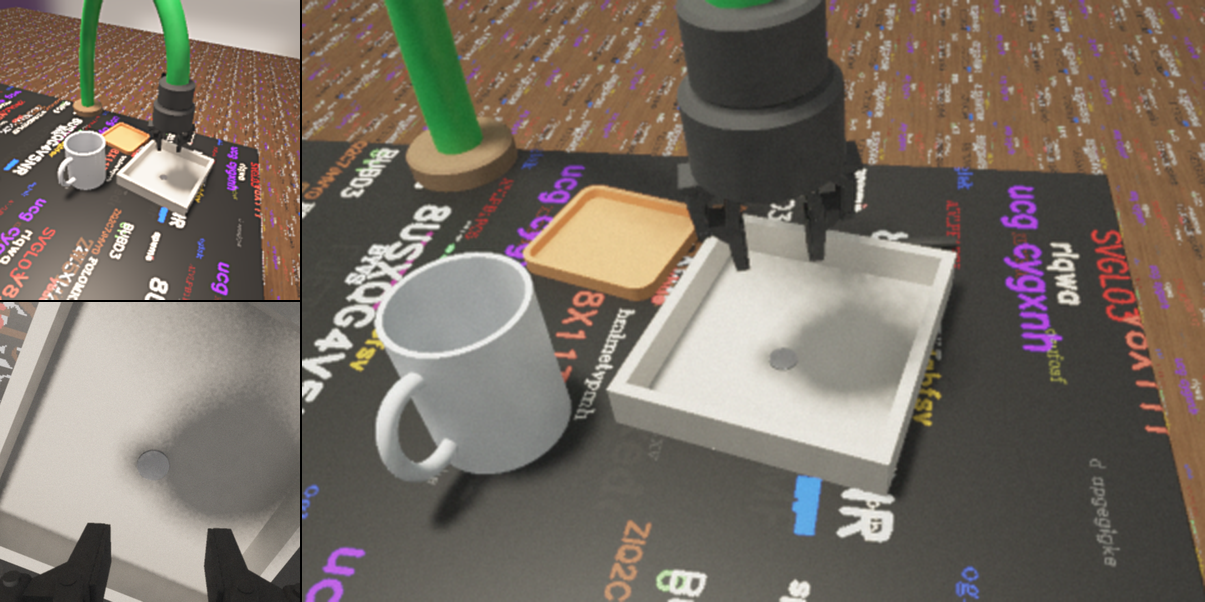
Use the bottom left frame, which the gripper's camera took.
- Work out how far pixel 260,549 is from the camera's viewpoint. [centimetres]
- 21.5 centimetres
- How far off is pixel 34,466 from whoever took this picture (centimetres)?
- 20.8 centimetres
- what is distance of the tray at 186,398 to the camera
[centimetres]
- 19.3 centimetres
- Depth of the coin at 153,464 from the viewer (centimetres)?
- 20.5 centimetres
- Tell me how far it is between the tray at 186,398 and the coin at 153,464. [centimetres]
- 4.0 centimetres
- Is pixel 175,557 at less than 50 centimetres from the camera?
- yes
